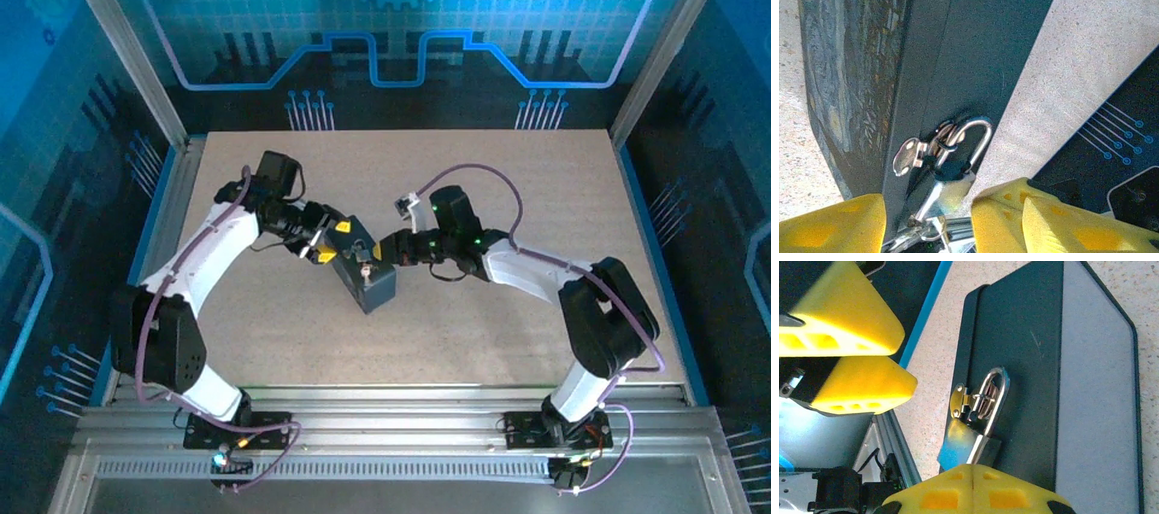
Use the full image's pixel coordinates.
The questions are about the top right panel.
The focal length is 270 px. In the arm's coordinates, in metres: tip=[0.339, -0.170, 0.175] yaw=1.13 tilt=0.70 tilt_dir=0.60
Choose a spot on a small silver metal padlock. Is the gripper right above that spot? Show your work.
Small silver metal padlock: at (955, 194)
Spot straight below the gripper: (902, 141)
Offset right in the image ~ 0.017 m
Offset up in the image ~ -0.045 m
Image right, in the arm's axes = (cos(yaw), sin(yaw)) = (cos(1.13), sin(1.13)) = (0.427, 0.904)
Image up, in the arm's axes = (-sin(yaw), cos(yaw)) = (-0.904, 0.427)
Move = offset right * image right + offset up * image up = 0.017 * (0.427, 0.904) + (-0.045) * (-0.904, 0.427) = (0.048, -0.004) m
New position = tip + move = (0.339, -0.170) + (0.048, -0.004) = (0.387, -0.174) m
Distance to move = sqrt(0.048**2 + (-0.004)**2) = 0.048 m
Lined up (within 0.02 m)? 0.048 >= 0.02, so no
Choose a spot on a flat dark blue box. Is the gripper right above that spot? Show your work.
Flat dark blue box: at (957, 33)
Spot straight below the gripper: (902, 141)
Offset right in the image ~ 0.028 m
Offset up in the image ~ 0.040 m
Image right, in the arm's axes = (cos(yaw), sin(yaw)) = (cos(1.13), sin(1.13)) = (0.427, 0.904)
Image up, in the arm's axes = (-sin(yaw), cos(yaw)) = (-0.904, 0.427)
Move = offset right * image right + offset up * image up = 0.028 * (0.427, 0.904) + 0.040 * (-0.904, 0.427) = (-0.024, 0.042) m
New position = tip + move = (0.339, -0.170) + (-0.024, 0.042) = (0.315, -0.128) m
Distance to move = sqrt((-0.024)**2 + 0.042**2) = 0.048 m
Lined up (within 0.02 m)? 0.048 >= 0.02, so no
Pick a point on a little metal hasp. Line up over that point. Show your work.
Little metal hasp: at (911, 152)
Spot straight below the gripper: (902, 141)
Offset right in the image ~ 0.002 m
Offset up in the image ~ -0.010 m
Image right, in the arm's axes = (cos(yaw), sin(yaw)) = (cos(1.13), sin(1.13)) = (0.427, 0.904)
Image up, in the arm's axes = (-sin(yaw), cos(yaw)) = (-0.904, 0.427)
Move = offset right * image right + offset up * image up = 0.002 * (0.427, 0.904) + (-0.010) * (-0.904, 0.427) = (0.010, -0.002) m
New position = tip + move = (0.339, -0.170) + (0.010, -0.002) = (0.349, -0.172) m
Distance to move = sqrt(0.010**2 + (-0.002)**2) = 0.010 m
Lined up already (within 0.02 m)? 0.010 < 0.02, so yes
